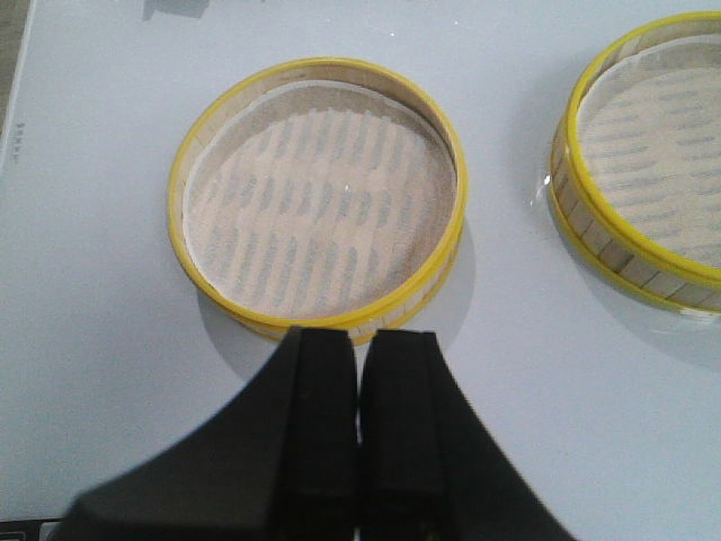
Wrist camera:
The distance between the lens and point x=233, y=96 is 17.5 inches.
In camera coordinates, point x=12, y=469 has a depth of 15.7 inches.
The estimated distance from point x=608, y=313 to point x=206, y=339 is 11.8 inches.
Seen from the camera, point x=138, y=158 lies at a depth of 19.6 inches.
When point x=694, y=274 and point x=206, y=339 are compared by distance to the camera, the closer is point x=694, y=274.
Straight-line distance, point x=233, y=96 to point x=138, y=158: 4.7 inches.
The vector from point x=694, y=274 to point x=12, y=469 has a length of 18.9 inches.
